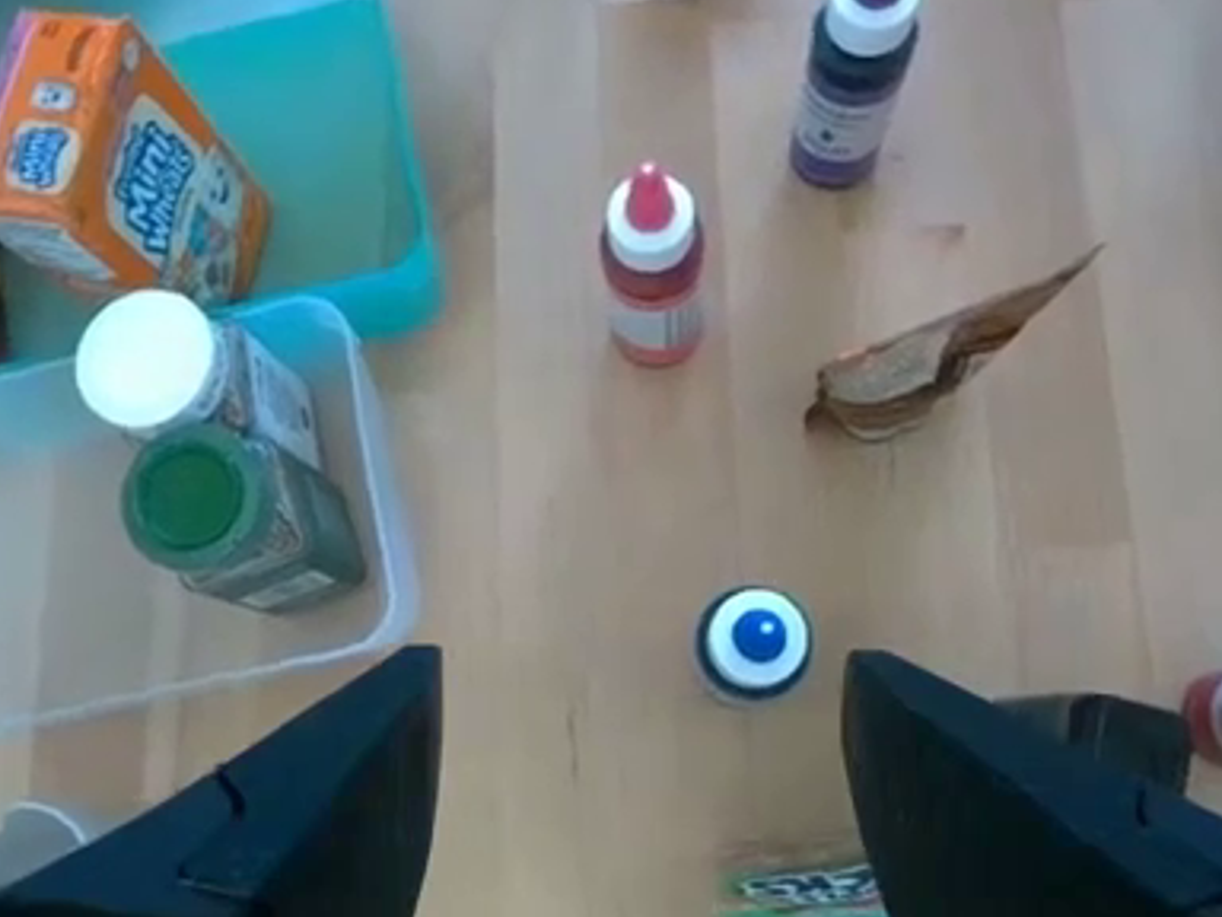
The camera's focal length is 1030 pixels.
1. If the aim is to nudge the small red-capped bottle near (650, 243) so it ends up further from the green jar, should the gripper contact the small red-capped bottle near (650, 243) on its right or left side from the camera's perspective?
left
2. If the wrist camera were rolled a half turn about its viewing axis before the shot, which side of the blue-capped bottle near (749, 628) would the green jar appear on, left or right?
right
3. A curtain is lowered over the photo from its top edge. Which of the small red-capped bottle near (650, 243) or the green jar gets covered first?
the small red-capped bottle
